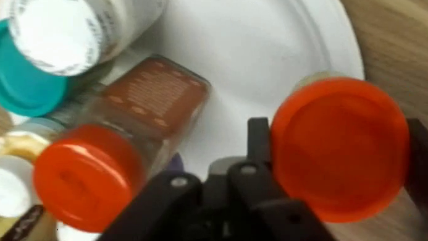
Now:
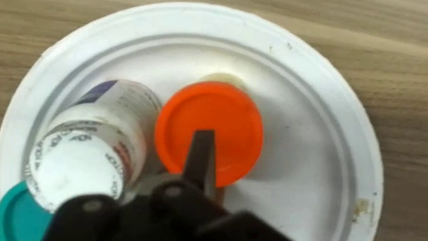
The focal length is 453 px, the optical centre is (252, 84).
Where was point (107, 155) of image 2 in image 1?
[88, 21]
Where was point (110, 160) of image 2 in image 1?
[90, 27]
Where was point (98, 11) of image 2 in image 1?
out of view
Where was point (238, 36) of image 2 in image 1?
out of view
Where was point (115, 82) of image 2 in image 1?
out of view
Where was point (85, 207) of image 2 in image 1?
on the gripper
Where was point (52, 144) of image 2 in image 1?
out of view
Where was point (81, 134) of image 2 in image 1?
out of view
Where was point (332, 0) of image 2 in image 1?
out of view
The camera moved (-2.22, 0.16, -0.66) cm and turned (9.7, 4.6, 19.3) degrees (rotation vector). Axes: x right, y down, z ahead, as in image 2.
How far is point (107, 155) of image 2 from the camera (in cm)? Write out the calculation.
Match in image 1: (88, 21)
Lens distortion: small
Corrected for the turn = (88, 21) rotated by (-9.7, -4.6, -19.3) degrees = (47, 162)
Disparity in x = 47 - 107 = -60 px
Pixels from centre = 47 - 252 = -205 px
Depth = (focal length * move right - pixels from centre * move ahead) / disparity = (453 * (-2.22) - (-205) * (-0.66)) / (-60) = (-1005.66 - 135.3) / (-60) = -1140.96 / (-60) = 19.0 cm
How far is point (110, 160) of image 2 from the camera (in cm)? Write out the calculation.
Match in image 1: (90, 27)
Lens distortion: small
Corrected for the turn = (90, 27) rotated by (-9.7, -4.6, -19.3) degrees = (50, 167)
Disparity in x = 50 - 110 = -60 px
Pixels from centre = 50 - 252 = -202 px
Depth = (focal length * move right - pixels from centre * move ahead) / disparity = (453 * (-2.22) - (-202) * (-0.66)) / (-60) = (-1005.66 - 133.32) / (-60) = -1138.98 / (-60) = 19.0 cm
